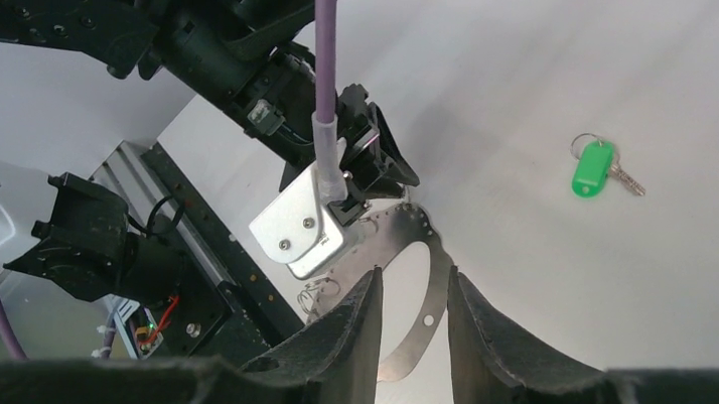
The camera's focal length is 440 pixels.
how far from the green key seen at (597, 156) are the gripper tips right now -> 24.1 cm
